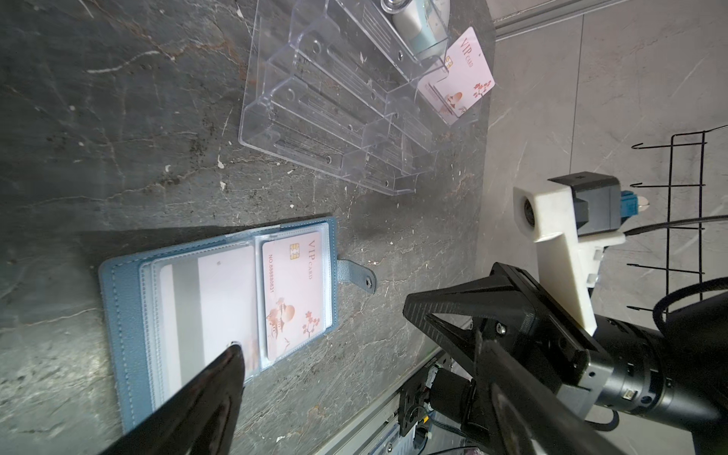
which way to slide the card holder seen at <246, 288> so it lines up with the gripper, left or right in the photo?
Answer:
Right.
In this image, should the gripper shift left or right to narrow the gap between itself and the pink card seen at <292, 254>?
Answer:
Left.
